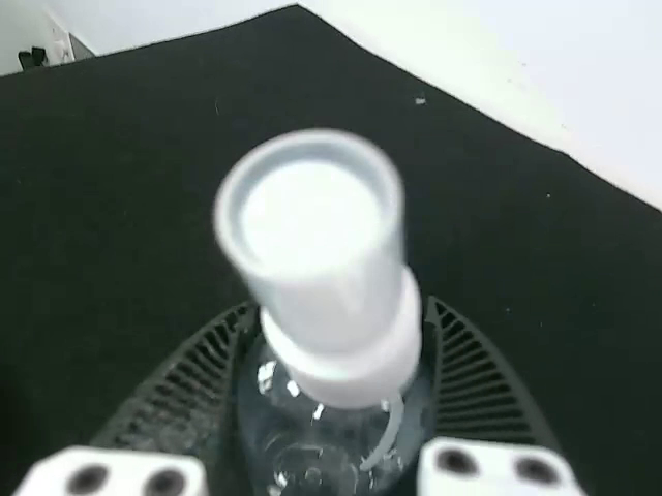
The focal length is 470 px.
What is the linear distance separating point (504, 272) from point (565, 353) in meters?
0.047

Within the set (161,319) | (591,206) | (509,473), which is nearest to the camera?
(509,473)

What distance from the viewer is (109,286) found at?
20.7cm

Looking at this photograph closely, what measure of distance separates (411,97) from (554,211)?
0.132 m

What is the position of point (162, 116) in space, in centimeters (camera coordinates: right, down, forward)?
(-10.2, -8.0, 29.5)

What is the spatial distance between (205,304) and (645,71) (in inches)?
11.40

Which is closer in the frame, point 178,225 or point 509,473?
point 509,473

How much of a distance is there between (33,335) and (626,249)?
291mm

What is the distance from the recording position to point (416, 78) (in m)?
0.362

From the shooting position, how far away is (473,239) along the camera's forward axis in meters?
0.249

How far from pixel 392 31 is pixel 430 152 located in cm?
15.1

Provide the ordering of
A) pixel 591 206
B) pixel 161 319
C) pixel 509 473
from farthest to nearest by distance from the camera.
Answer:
pixel 591 206
pixel 161 319
pixel 509 473

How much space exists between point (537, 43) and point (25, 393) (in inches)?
13.84

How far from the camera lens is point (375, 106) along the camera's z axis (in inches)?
12.95

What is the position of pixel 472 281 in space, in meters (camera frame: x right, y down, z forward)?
(0.071, 0.019, 0.229)

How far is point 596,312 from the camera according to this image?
0.226 meters

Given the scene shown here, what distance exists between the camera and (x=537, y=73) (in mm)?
329

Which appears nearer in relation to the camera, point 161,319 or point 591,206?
point 161,319

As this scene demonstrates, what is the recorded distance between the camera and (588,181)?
11.61 inches

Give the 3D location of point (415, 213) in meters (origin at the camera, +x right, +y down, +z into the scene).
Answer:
(0.049, -0.016, 0.257)

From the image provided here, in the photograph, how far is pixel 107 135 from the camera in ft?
0.914

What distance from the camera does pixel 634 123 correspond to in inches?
11.75

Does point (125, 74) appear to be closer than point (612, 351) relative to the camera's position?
No
